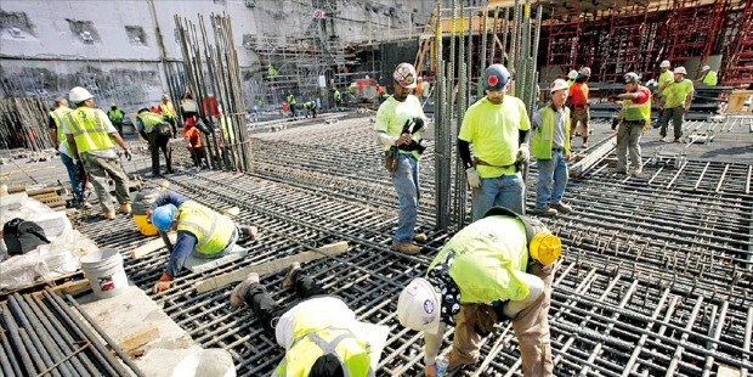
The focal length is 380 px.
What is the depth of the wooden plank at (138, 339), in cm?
272.3
